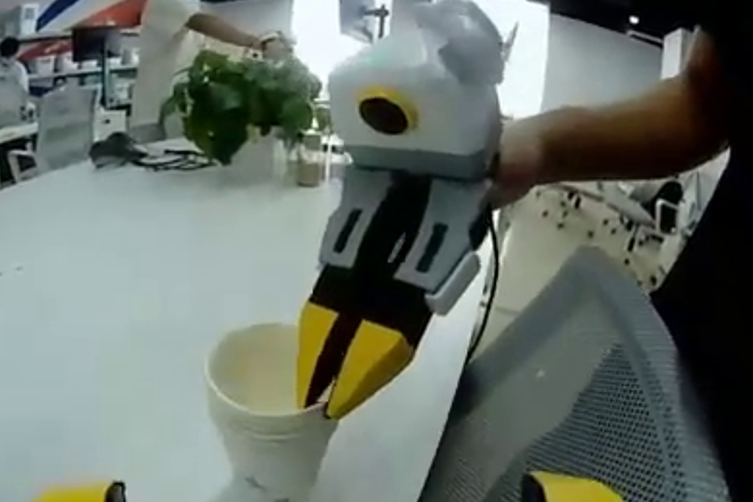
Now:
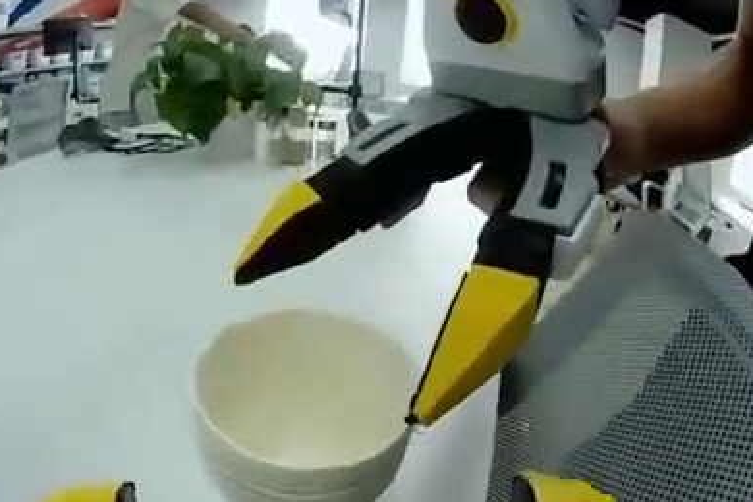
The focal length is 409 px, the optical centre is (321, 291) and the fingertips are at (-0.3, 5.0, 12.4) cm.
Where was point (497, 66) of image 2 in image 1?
[406, 147]
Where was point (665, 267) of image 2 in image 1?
[598, 297]
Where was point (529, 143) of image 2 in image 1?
[424, 208]
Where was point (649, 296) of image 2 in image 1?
[585, 320]
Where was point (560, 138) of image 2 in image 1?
[451, 200]
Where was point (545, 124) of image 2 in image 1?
[443, 188]
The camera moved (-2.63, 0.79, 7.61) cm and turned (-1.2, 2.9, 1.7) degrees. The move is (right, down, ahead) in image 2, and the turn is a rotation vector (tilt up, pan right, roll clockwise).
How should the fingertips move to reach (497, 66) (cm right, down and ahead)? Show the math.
Match in image 1: (406, 147)
Lens distortion: too large to triangulate
Depth ≈ 13.6 cm
Right of the camera ≈ 7.1 cm
Down from the camera ≈ -9.1 cm
Offset = (right, down, depth) - fingertips = (7.1, -9.1, 13.6) - (-0.3, 5.0, 12.4) = (7.4, -14.1, 1.2) cm
Between the fingers? no
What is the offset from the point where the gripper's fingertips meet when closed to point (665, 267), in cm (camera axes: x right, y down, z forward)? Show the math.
Match in image 1: (598, 297)
Lens distortion: too large to triangulate
Depth ≈ 20.1 cm
Right of the camera ≈ 23.0 cm
Down from the camera ≈ -1.6 cm
Offset = (right, down, depth) - fingertips = (23.0, -1.6, 20.1) - (-0.3, 5.0, 12.4) = (23.3, -6.6, 7.7) cm
Between the fingers? no
